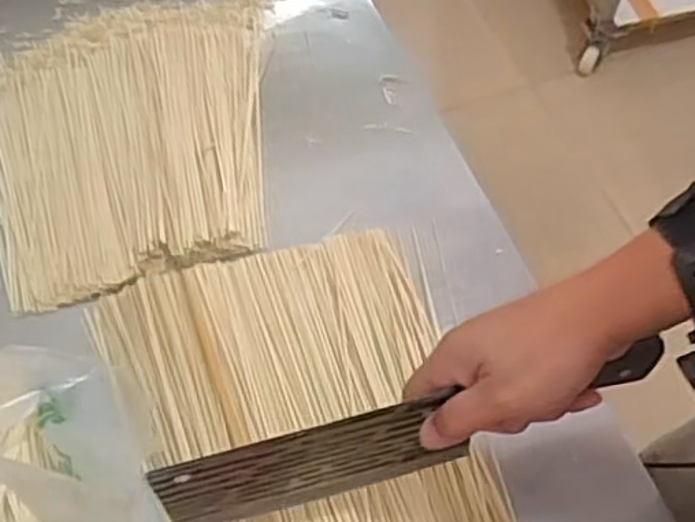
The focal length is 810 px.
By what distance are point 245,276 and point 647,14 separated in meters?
1.385

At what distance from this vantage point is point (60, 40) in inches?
31.33

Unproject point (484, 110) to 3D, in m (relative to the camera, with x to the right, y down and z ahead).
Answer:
(0.277, -0.302, 1.670)

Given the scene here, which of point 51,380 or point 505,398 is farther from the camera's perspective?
point 51,380

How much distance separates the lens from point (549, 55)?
72.92 inches

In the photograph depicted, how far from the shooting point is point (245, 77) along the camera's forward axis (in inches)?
30.14

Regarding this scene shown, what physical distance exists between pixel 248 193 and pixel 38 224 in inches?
7.07

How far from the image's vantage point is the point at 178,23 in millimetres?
811

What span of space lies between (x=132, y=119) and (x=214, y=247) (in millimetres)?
147

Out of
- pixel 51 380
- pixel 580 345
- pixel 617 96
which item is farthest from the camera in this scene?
pixel 617 96

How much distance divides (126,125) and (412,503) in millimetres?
409

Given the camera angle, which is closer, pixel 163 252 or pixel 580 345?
pixel 580 345

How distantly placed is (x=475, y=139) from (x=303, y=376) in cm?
111.6

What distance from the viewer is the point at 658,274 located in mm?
402

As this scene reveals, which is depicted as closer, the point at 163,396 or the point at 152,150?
the point at 163,396

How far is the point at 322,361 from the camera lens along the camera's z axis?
2.010ft

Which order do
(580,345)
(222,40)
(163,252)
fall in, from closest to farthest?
1. (580,345)
2. (163,252)
3. (222,40)

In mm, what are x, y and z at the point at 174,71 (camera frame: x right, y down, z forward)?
(-160, -173, 755)

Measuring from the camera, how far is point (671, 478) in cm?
74.1

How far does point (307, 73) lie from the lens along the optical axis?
0.783 meters

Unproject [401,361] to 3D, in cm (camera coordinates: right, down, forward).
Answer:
(4.1, 7.7, 61.8)

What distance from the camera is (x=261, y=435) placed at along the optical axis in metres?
0.572

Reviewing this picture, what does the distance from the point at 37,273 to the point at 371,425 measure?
346mm
